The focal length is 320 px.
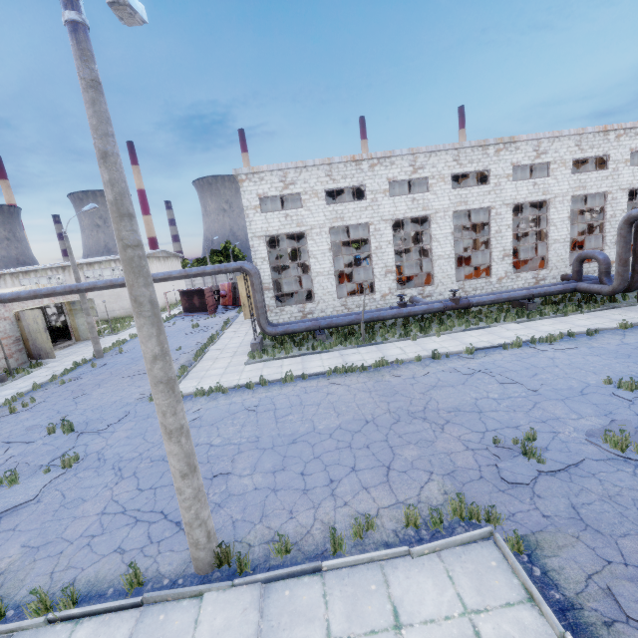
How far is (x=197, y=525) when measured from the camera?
548 centimetres

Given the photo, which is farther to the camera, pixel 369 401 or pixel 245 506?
pixel 369 401

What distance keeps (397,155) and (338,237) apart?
1915 cm

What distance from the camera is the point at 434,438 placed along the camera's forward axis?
340 inches

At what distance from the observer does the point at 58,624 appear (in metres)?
5.16

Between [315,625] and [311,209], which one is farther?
[311,209]

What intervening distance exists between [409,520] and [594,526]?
315 cm

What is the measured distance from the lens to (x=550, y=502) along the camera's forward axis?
243 inches

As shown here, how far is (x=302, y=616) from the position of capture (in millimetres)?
4805

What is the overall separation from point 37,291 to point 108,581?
17.6 m

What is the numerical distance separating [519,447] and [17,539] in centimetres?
1172

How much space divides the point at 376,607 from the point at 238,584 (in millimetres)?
2258

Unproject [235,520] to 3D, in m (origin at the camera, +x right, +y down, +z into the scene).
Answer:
(-1.76, 4.28, 6.76)

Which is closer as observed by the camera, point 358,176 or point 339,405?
point 339,405

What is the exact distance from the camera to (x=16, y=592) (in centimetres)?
580

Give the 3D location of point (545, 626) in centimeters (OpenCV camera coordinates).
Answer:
(305, 414, 430)

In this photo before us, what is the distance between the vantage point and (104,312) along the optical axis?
42.7 metres

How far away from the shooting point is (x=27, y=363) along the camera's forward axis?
24.3m

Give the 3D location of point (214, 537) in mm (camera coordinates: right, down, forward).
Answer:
(-1887, 3963, 5777)

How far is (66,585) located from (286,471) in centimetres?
454

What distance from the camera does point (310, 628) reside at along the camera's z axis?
15.2 feet

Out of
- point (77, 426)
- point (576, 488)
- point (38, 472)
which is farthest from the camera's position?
point (77, 426)

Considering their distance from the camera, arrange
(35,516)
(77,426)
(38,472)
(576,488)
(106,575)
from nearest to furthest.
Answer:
(106,575), (576,488), (35,516), (38,472), (77,426)
